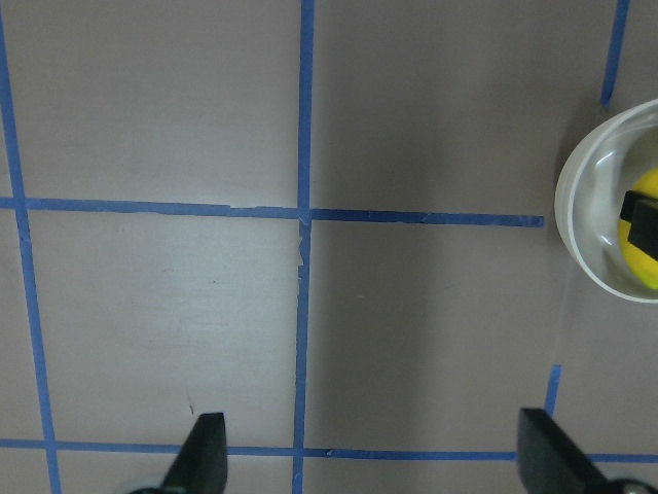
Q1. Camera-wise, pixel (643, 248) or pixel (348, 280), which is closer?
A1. pixel (643, 248)

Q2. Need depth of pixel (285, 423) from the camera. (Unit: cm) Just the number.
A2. 45.5

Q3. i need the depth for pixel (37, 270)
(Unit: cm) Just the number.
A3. 41.2

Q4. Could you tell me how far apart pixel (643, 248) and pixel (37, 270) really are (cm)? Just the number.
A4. 46.4

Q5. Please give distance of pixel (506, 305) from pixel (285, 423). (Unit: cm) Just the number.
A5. 23.4

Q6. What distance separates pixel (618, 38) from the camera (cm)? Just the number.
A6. 37.6

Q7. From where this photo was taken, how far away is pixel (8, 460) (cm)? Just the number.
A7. 45.9

